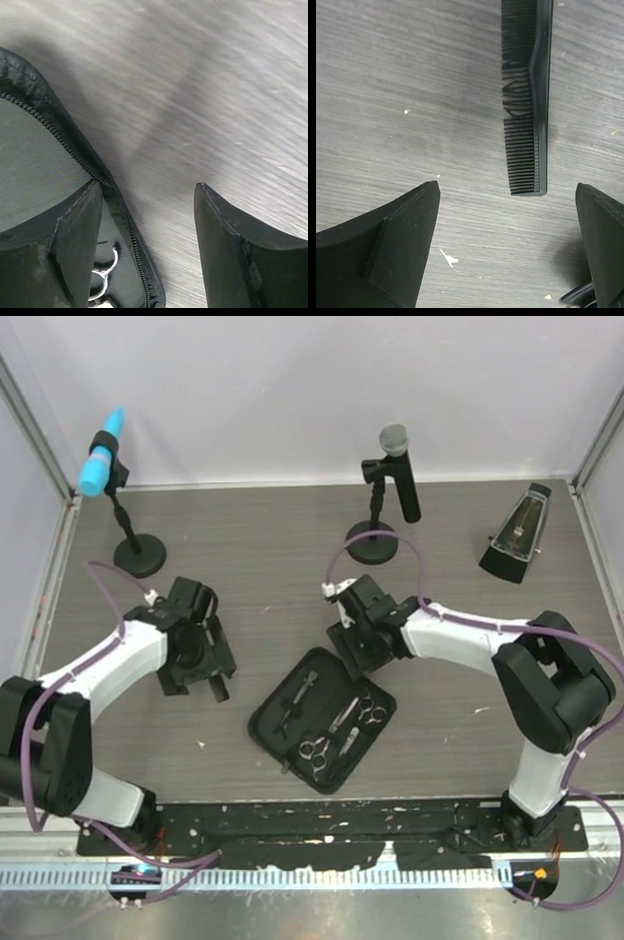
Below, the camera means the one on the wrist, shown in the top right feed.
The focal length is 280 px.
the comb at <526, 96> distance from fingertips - 5.1 cm.
